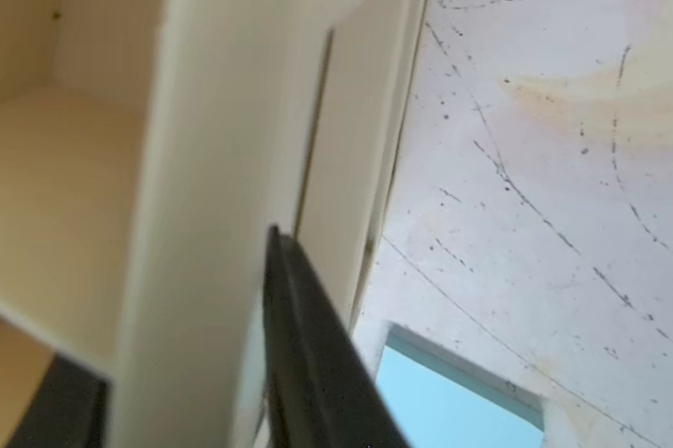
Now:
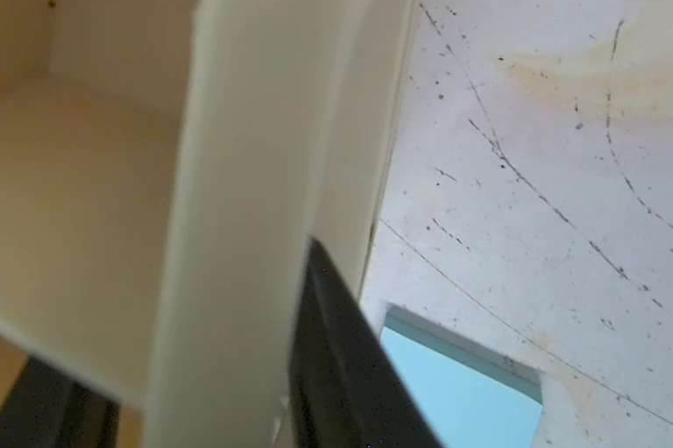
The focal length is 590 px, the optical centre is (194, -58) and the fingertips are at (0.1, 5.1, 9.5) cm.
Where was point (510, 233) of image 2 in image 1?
[514, 256]
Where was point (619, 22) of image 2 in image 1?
[625, 47]
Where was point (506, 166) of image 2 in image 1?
[511, 189]
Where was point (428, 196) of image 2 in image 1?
[432, 216]
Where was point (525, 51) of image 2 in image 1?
[531, 74]
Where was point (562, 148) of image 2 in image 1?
[567, 172]
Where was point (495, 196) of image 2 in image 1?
[499, 218]
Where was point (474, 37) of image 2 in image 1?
[480, 58]
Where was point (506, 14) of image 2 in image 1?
[513, 36]
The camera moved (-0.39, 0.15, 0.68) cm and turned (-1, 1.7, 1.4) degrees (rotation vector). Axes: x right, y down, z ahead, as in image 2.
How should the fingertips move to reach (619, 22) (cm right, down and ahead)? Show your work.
In image 1: (625, 47)
Lens distortion: small
With the camera's turn undone = (625, 47) rotated by (1, -1.7, -1.4) degrees = (600, 24)
Parallax in x = 600 - 619 = -19 px
Pixels from centre = 600 - 194 = 406 px
Depth = (focal length × move right - pixels from centre × move ahead) / parallax = (590 × (-0.39) - 406 × 0.68) / (-19) = (-230.1 - 276.08) / (-19) = -506.18 / (-19) = 26.6 cm
Right of the camera ≈ 19.2 cm
Down from the camera ≈ 3.4 cm
From the fingertips = (right, down, depth) - fingertips = (19.2, 3.4, 26.6) - (0.1, 5.1, 9.5) = (19.1, -1.7, 17.1) cm
If I closed now, would that point be between the fingertips? no
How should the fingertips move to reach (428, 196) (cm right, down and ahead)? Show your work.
In image 1: (432, 216)
Lens distortion: small
With the camera's turn undone = (432, 216) rotated by (1, -1.7, -1.4) degrees = (416, 195)
Parallax in x = 416 - 428 = -12 px
Pixels from centre = 416 - 194 = 222 px
Depth = (focal length × move right - pixels from centre × move ahead) / parallax = (590 × (-0.39) - 222 × 0.68) / (-12) = (-230.1 - 150.96) / (-12) = -381.06 / (-12) = 31.8 cm
Right of the camera ≈ 12.6 cm
Down from the camera ≈ 12.8 cm
From the fingertips = (right, down, depth) - fingertips = (12.6, 12.8, 31.8) - (0.1, 5.1, 9.5) = (12.5, 7.7, 22.3) cm
If I closed now, would that point be between the fingertips? no
